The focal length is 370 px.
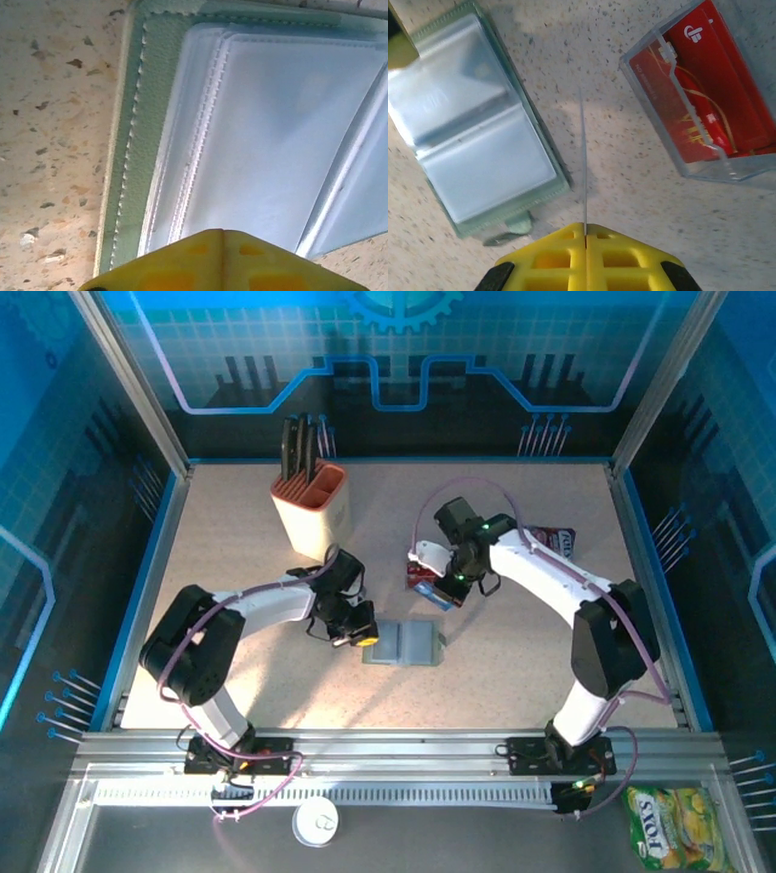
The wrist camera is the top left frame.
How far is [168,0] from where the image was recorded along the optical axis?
0.238 ft

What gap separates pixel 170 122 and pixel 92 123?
1.8 centimetres

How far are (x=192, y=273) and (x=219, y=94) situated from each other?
4.0 centimetres

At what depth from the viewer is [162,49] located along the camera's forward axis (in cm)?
7.8

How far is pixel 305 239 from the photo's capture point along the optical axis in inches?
5.76

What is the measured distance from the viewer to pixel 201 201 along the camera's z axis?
0.106 metres

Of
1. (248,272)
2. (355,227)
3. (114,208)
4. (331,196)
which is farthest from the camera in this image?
(355,227)

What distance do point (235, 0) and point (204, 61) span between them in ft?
0.050

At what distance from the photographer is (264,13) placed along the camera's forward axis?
0.084 meters

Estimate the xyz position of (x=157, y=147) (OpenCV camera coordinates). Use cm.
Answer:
(-0.9, 0.0, 9.2)

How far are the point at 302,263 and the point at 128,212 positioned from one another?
0.156ft

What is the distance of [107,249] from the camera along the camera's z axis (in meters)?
0.107

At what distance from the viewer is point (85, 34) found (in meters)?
0.071

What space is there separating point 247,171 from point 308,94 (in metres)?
0.027

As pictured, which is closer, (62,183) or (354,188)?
(62,183)

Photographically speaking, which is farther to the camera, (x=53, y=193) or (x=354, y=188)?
(x=354, y=188)

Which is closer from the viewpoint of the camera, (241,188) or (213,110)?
(213,110)

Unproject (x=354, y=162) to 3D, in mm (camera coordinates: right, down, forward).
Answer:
(58, 6, 131)

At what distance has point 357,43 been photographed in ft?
0.319

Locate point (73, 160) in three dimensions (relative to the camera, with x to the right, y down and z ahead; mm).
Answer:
(-28, 3, 87)

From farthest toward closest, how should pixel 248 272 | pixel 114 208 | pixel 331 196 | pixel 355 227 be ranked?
1. pixel 355 227
2. pixel 331 196
3. pixel 114 208
4. pixel 248 272

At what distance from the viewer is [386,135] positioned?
0.430 ft
